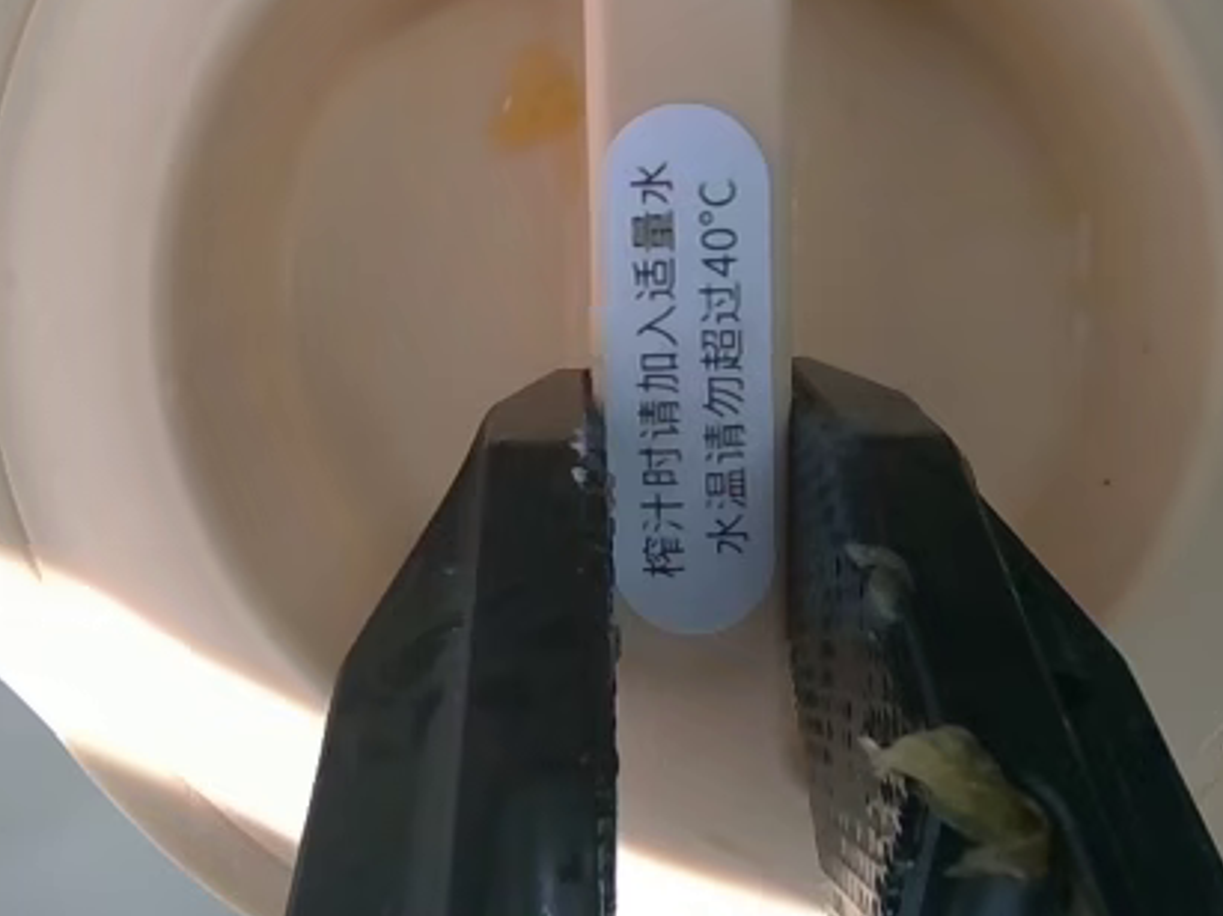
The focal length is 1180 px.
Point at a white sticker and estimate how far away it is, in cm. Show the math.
Pixel: (691, 364)
Opposite edges: (684, 105), (693, 631)
Span in pixels = sqrt((693 - 684)^2 + (631 - 105)^2) = 526 px
Physical span ≈ 4.0 cm
Distance from the camera = focal length * physical span / span in pixels = 1180 * 4.0 / 526 = 9.0 cm
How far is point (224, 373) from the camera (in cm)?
10.9
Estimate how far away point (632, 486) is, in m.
0.088
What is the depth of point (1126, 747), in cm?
6.2
